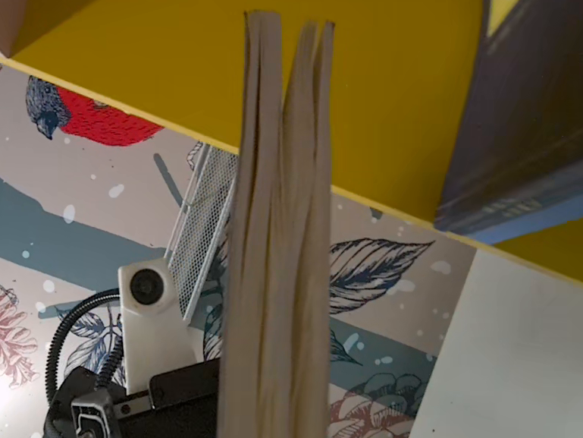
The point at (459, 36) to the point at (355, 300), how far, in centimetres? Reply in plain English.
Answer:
Straight-line distance, the point at (459, 36) to the point at (355, 300): 48.4 cm.
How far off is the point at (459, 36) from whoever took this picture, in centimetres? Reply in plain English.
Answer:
The distance between the lens and the point at (459, 36) is 29.0 cm.
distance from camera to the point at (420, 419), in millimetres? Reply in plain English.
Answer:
The point at (420, 419) appears at a camera distance of 625 mm.
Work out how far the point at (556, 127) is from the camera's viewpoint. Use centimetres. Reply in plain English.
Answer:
The camera sees the point at (556, 127) at a depth of 17.6 cm.
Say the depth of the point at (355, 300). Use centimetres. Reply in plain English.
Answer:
The point at (355, 300) sits 73.1 cm from the camera.
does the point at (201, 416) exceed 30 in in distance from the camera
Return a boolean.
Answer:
false
